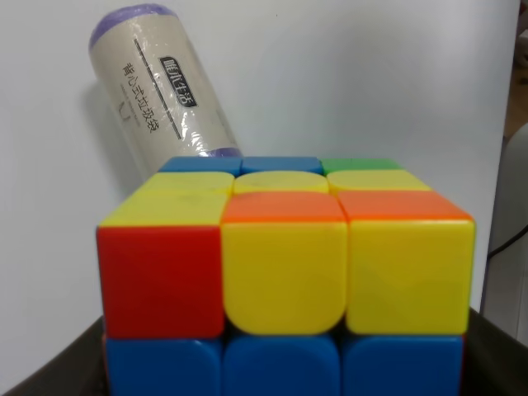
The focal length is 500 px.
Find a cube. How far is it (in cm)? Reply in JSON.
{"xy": [285, 289], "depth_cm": 7.4}
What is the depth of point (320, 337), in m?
0.075
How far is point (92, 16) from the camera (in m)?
0.359
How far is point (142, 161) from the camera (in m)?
0.280
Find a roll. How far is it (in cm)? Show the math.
Pixel: (161, 91)
Edges: (114, 112), (203, 70)
Size in pixels = √((203 - 114)² + (112 - 70)²) = 98 px
Real size ≈ 5.6 cm
Distance = focal length · real size / size in pixels = 500 · 5.6 / 98 = 28.6 cm
